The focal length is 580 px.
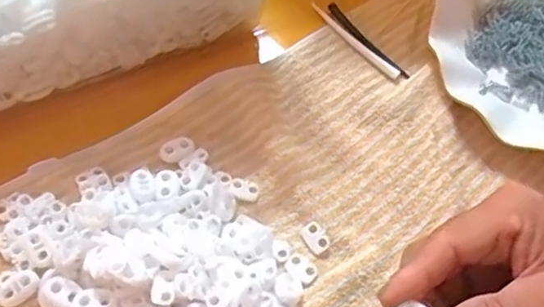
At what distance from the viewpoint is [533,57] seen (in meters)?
0.42

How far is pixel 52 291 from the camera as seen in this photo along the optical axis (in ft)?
1.00

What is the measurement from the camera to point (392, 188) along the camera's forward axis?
367 mm

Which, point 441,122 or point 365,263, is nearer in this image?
point 365,263

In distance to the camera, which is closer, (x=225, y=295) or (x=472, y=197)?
(x=225, y=295)

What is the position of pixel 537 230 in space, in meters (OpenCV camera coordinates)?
(0.122, 0.036, 0.266)

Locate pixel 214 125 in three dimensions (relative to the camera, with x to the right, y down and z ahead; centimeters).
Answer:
(-3.7, -1.8, 37.9)

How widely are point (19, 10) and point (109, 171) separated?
10.5 centimetres

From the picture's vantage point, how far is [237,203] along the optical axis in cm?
35.2

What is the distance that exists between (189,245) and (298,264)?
2.50 inches

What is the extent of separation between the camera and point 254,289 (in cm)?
30.9

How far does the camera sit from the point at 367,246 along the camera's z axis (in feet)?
1.13

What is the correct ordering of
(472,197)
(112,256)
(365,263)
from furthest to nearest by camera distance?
1. (472,197)
2. (365,263)
3. (112,256)

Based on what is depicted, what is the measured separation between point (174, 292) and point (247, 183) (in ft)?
0.29

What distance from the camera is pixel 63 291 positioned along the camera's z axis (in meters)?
0.31

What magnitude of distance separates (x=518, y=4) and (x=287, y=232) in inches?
10.28

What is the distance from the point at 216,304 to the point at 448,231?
12.3 centimetres

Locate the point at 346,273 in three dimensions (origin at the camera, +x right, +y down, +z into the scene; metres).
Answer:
(0.042, 0.068, 0.328)

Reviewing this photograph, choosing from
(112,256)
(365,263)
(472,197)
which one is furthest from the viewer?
(472,197)

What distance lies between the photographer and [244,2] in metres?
0.39

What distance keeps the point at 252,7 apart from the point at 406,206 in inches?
6.77

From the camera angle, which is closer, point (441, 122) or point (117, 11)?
point (117, 11)

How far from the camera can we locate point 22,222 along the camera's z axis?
334 millimetres
